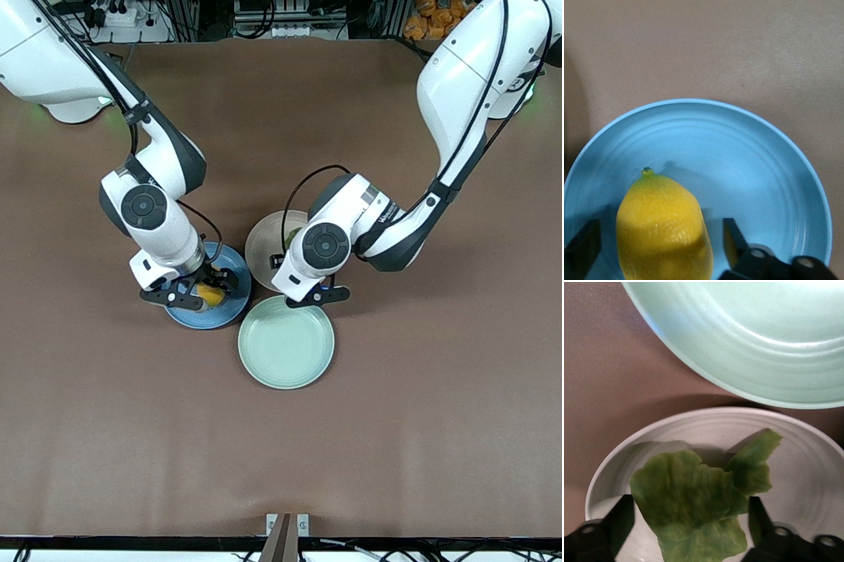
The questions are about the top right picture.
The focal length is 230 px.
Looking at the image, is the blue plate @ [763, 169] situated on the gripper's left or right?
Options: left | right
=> right
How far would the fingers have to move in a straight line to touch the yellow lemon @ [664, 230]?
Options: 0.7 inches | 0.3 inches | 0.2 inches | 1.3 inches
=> 1.3 inches
